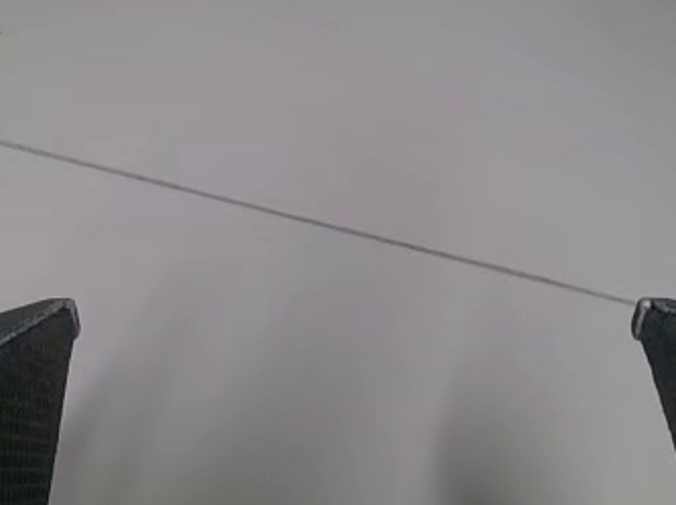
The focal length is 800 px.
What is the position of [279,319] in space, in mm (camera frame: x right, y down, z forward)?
(-15, 16, 195)

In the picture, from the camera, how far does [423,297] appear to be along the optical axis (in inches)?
8.19

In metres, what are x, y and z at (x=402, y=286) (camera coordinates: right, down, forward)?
(0.016, 0.009, 0.210)

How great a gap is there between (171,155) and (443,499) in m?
0.132

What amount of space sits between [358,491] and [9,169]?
14.1cm

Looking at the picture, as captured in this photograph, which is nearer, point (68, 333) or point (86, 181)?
point (68, 333)

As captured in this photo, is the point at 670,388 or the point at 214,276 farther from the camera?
the point at 214,276

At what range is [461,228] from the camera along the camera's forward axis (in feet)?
0.755

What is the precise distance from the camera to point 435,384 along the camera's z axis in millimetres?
184

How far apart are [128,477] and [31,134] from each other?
0.130 meters

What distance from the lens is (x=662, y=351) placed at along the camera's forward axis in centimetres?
10.4

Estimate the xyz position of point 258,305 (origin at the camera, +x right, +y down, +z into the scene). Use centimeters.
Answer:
(-2.0, 1.3, 19.8)

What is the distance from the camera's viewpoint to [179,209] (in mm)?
223

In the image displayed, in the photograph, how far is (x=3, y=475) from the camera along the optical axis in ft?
0.240

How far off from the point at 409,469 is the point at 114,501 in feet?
0.196

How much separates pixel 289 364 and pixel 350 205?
62mm

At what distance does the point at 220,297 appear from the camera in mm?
199

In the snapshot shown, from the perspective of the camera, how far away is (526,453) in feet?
0.559

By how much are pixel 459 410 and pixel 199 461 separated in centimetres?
5.8

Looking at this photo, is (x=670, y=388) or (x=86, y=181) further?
(x=86, y=181)

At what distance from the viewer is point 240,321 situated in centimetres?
19.3
